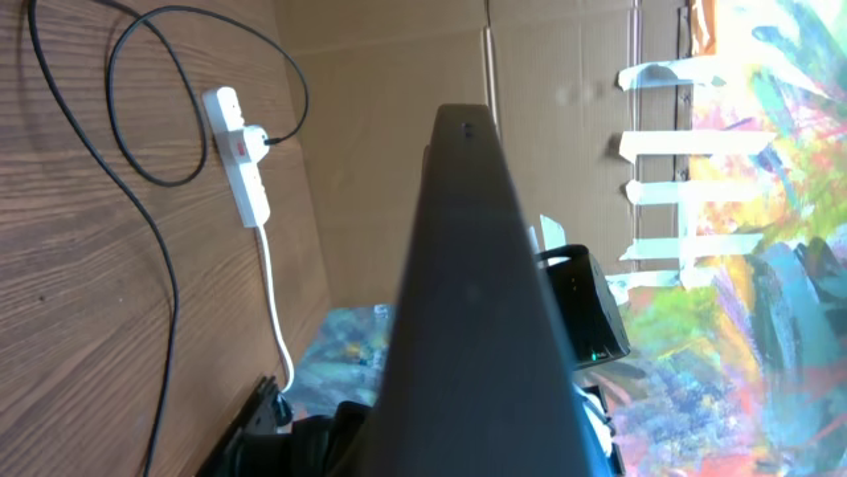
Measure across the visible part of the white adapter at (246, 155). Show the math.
Physical size: about 20.7 cm
Edges: (223, 86), (268, 218)
Apparent size = sqrt((268 - 223)^2 + (218 - 86)^2) = 139 px
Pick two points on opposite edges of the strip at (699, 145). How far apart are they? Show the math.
Physical size: about 33.3 cm
Edges: (619, 147), (766, 144)
Apparent size = sqrt((766 - 619)^2 + (147 - 144)^2) = 147 px
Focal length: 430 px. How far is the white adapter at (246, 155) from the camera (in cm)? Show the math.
Depth = focal length * physical size / apparent size = 430 * 20.7 / 139 = 64.0 cm
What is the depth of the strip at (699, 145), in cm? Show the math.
Depth = focal length * physical size / apparent size = 430 * 33.3 / 147 = 97.4 cm
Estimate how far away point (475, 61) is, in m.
0.929
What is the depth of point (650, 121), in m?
0.954
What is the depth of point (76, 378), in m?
0.353
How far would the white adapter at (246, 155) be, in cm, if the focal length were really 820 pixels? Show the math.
Depth = focal length * physical size / apparent size = 820 * 20.7 / 139 = 122.1 cm
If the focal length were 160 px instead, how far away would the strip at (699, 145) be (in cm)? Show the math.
Depth = focal length * physical size / apparent size = 160 * 33.3 / 147 = 36.2 cm
